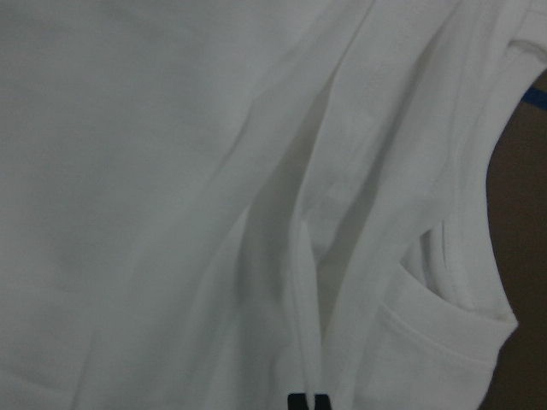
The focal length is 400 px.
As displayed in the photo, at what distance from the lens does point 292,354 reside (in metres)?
0.17

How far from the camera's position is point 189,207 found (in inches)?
7.19

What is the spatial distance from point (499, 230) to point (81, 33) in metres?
0.23

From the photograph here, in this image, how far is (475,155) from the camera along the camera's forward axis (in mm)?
203

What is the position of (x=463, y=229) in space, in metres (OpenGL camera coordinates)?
(0.095, -0.013, -0.199)

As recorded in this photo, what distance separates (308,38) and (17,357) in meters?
0.20

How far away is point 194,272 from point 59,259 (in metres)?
0.06

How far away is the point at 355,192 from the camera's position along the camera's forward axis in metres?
0.19

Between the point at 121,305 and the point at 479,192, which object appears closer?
the point at 121,305

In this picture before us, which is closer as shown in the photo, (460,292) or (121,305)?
(121,305)

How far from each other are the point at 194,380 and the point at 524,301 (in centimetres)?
17.0

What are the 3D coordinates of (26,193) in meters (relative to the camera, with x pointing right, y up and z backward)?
(-0.110, 0.005, -0.175)

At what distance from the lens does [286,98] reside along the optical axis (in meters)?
0.19

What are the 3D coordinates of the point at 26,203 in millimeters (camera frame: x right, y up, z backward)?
(-109, 0, -174)

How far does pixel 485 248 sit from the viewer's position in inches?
7.88

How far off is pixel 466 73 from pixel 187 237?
0.17 metres

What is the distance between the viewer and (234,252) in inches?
7.47

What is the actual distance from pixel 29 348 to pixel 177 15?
0.17 metres

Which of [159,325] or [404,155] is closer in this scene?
[159,325]

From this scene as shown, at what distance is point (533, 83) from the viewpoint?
0.22 meters

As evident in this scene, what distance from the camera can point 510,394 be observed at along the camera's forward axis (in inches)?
7.81
